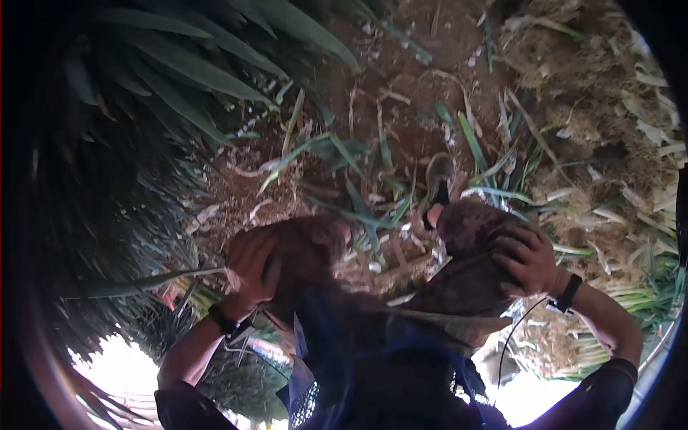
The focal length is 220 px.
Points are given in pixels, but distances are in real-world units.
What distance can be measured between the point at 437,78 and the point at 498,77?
0.221 meters

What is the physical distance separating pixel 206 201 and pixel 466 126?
111.1 centimetres

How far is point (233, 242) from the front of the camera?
1.154 feet

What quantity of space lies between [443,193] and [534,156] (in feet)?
1.403

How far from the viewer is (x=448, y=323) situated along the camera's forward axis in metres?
0.344

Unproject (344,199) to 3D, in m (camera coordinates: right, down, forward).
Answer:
(-0.055, -0.069, 0.780)

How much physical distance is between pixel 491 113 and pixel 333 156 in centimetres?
55.9

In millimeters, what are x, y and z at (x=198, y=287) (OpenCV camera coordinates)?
(-852, 362, 891)

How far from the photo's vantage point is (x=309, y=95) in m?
0.597

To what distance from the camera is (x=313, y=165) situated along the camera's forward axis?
2.366 feet

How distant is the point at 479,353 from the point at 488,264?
2.333 meters

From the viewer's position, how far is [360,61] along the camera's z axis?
0.533 metres

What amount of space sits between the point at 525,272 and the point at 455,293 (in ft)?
0.470

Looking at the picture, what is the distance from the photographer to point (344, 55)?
0.523m

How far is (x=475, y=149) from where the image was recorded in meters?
0.655

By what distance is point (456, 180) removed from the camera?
741mm

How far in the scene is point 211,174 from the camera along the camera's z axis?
30.85 inches

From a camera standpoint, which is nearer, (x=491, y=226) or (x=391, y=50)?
(x=491, y=226)

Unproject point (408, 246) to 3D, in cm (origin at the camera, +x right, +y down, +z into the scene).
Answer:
(20.8, 11.7, 90.8)
